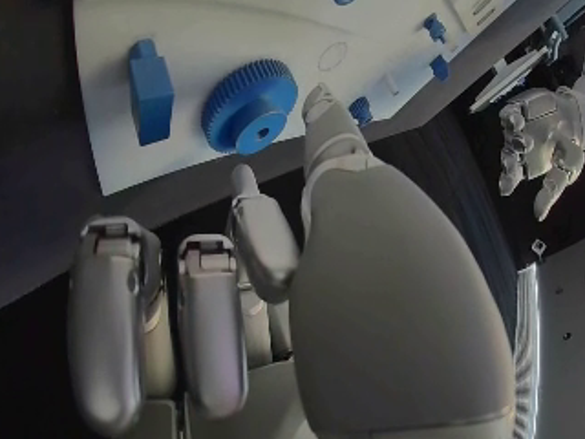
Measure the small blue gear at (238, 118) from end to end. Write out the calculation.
True size ≈ 5.6 cm
Endpoints: (211, 147), (288, 69)
Size in pixels = sqrt((288 - 211)^2 + (147 - 69)^2) = 110 px
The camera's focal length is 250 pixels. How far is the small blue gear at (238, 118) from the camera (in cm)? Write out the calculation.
Distance = focal length * true size / size in pixels = 250 * 5.6 / 110 = 12.7 cm
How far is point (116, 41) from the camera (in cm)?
6.2
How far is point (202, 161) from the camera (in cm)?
17.2
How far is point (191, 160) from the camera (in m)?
0.161
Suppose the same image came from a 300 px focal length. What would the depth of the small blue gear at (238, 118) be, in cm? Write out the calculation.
Distance = focal length * true size / size in pixels = 300 * 5.6 / 110 = 15.3 cm
